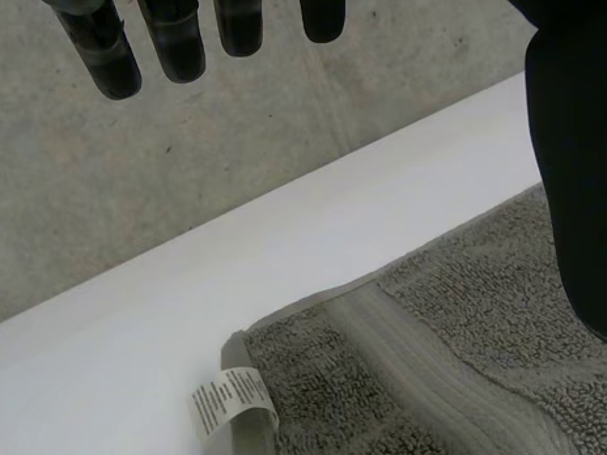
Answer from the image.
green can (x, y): Can't see any green can
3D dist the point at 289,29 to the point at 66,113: 27.5 centimeters
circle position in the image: No circle in this image
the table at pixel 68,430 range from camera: 32.1 centimeters
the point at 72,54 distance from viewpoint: 57.2 centimeters
